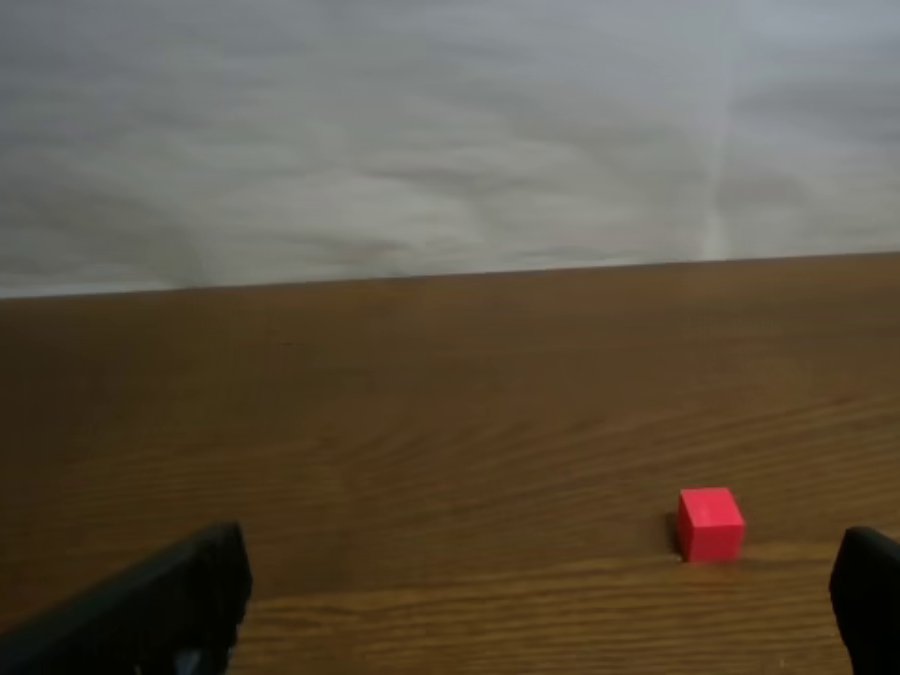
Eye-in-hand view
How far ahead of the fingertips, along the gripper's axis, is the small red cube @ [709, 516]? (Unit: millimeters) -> 170 mm
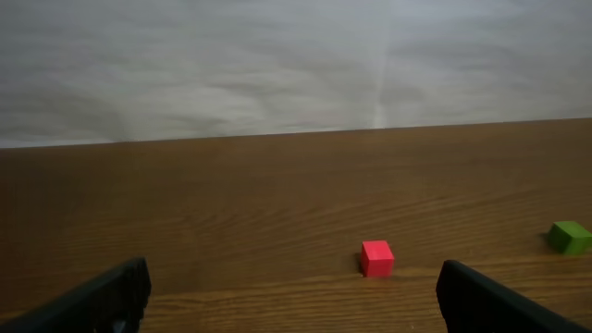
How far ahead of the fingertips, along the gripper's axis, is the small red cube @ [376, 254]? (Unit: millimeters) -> 170 mm
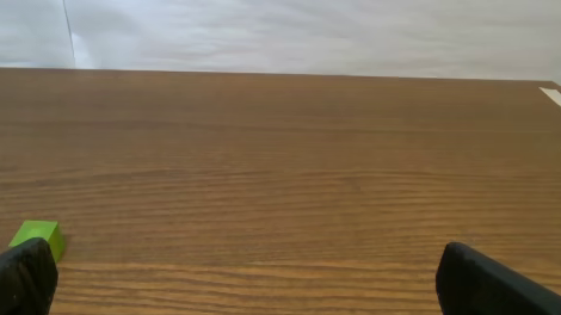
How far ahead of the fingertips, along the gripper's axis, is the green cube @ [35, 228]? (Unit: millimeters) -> 160 mm
